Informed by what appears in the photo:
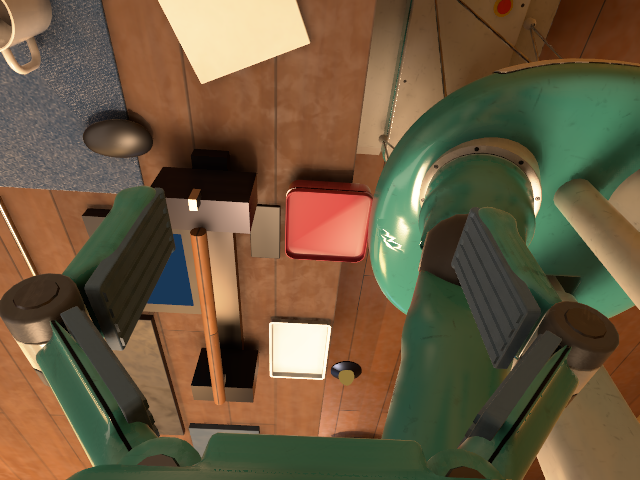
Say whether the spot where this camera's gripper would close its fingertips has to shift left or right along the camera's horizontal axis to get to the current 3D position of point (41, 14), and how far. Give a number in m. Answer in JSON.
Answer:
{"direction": "left", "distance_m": 0.371}

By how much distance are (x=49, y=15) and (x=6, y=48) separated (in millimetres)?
89

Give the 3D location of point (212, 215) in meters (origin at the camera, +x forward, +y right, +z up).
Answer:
(0.644, -0.170, 0.039)

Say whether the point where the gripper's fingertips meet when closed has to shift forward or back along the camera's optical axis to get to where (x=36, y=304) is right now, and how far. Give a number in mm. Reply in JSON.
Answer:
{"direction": "back", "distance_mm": 51}

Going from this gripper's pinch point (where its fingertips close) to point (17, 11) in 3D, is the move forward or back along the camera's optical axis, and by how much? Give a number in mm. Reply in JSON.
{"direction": "forward", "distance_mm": 361}

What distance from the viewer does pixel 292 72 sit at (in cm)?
62.3

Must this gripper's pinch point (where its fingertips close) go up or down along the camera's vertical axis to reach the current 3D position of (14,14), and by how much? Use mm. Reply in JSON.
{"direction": "up", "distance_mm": 268}

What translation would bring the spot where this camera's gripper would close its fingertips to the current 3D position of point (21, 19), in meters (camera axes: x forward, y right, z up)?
(0.369, -0.369, 0.269)

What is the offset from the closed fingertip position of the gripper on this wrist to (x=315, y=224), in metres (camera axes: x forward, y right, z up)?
(0.619, -0.007, 0.024)

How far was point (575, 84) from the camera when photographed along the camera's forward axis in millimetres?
500

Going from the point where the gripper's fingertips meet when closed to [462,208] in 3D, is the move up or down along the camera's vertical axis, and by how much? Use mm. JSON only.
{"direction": "up", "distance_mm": 32}

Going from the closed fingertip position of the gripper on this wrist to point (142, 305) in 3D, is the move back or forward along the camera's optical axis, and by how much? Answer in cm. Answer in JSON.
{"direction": "back", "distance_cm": 2.1}

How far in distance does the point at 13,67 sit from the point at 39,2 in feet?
0.30

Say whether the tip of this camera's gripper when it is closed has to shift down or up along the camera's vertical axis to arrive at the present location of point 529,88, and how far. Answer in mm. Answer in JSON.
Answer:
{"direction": "up", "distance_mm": 184}

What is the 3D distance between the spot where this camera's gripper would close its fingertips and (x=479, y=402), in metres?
0.24

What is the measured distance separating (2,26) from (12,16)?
10.8 cm

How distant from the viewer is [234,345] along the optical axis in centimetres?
100.1

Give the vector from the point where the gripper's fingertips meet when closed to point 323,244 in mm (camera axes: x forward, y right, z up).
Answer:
(649, 8, -13)

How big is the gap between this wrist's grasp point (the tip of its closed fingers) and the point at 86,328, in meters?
0.07

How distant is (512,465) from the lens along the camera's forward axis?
0.07 metres
